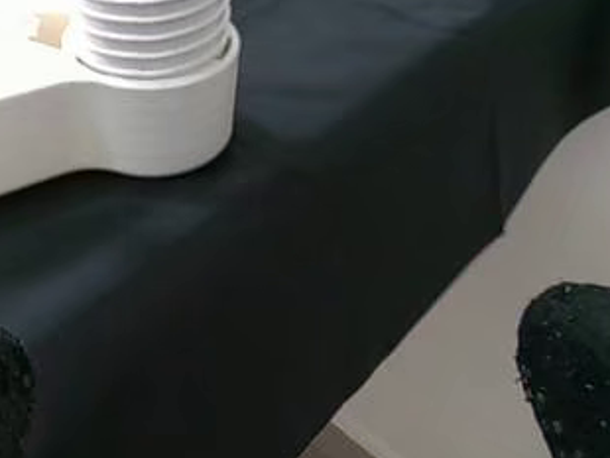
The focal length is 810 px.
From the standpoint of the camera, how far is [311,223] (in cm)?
28.7

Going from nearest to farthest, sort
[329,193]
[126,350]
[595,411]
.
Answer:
[595,411] < [126,350] < [329,193]

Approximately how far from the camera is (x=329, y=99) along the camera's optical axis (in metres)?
0.307

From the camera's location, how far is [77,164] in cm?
25.4

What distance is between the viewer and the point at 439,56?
34.5 centimetres

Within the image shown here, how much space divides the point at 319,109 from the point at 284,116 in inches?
0.59

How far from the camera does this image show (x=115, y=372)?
0.223 m

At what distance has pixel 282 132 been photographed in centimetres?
28.6

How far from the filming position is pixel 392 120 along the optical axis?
0.320m

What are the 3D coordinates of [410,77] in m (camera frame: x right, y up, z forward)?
(0.041, 0.060, 0.331)

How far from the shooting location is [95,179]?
25.8 centimetres

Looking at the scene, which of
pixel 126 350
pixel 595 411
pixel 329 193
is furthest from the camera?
pixel 329 193

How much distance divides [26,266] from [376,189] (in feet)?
0.474

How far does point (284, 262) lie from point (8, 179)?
0.096 meters

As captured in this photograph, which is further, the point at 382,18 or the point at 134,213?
the point at 382,18

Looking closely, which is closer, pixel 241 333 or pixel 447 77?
pixel 241 333

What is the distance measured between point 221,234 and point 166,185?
0.087ft

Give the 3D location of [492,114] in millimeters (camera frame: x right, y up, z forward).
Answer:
(85, 52, 381)

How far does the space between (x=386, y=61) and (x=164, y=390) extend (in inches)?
6.50

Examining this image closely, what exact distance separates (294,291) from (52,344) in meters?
0.101

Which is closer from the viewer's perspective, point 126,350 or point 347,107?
point 126,350

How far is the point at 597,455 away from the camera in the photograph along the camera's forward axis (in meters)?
0.086

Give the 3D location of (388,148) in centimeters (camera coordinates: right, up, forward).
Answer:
(3.2, 3.1, 31.9)
